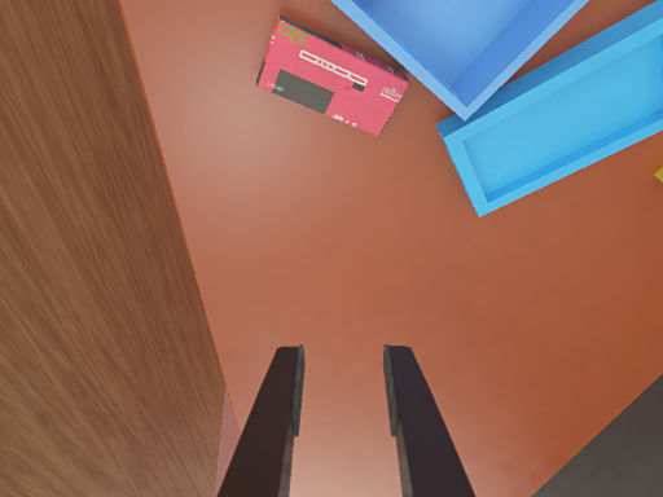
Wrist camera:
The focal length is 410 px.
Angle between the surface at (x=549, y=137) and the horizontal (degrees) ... 0°
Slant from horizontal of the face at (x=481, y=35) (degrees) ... 0°
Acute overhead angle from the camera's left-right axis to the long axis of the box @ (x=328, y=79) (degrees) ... 25°
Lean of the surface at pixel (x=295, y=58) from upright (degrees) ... 90°
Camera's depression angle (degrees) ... 47°
